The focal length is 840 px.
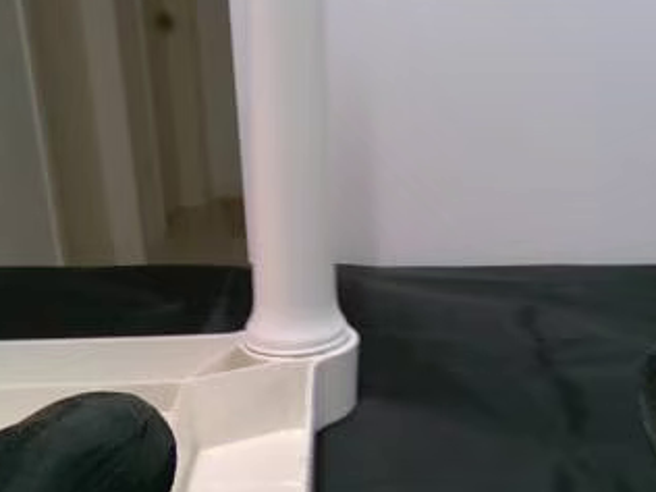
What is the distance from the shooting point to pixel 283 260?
16.01 inches

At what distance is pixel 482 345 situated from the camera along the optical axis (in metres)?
0.510

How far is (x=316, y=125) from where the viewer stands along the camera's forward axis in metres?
0.406

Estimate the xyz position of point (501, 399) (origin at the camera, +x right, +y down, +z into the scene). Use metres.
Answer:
(0.091, 0.081, 0.434)

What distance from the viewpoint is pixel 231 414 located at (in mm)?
378

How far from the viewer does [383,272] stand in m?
0.680

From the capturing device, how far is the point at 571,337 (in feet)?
1.700

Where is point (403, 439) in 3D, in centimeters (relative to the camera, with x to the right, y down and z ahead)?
(3.6, 9.3, 39.7)

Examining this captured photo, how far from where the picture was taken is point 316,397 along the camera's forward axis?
39.9cm

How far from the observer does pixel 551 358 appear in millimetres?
485

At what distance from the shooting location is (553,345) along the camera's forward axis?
0.504 metres

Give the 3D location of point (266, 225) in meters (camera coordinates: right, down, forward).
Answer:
(-0.029, -0.009, 0.407)
